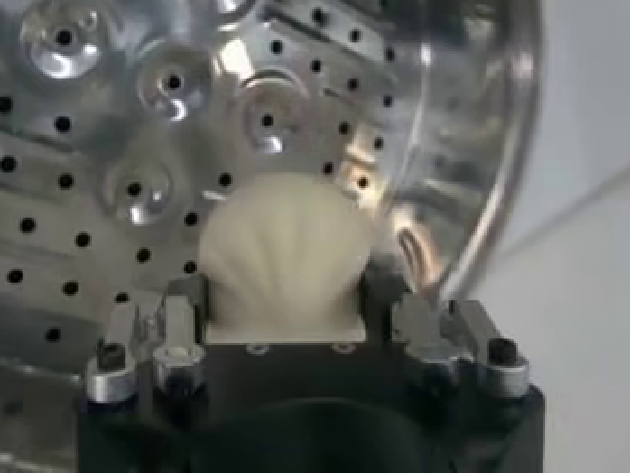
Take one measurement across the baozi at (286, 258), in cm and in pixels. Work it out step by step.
Real size ≈ 6.4 cm
Opposite edges: (199, 258), (370, 258)
Apparent size = 370 - 199 = 171 px
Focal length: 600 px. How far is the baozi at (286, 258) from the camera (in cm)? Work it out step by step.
Distance from the camera = focal length * real size / apparent size = 600 * 6.4 / 171 = 22.5 cm
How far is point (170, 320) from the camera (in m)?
0.172
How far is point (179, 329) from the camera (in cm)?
16.7
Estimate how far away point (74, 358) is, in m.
0.275
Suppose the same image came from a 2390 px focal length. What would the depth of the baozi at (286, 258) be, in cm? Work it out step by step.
Distance from the camera = focal length * real size / apparent size = 2390 * 6.4 / 171 = 89.5 cm
